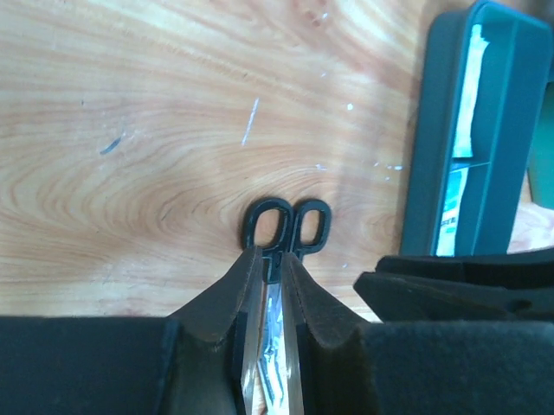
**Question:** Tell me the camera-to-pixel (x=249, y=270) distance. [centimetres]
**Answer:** 11.6 centimeters

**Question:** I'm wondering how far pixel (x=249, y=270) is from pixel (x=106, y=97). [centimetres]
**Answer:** 8.2 centimeters

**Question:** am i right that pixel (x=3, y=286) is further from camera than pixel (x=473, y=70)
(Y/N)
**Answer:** N

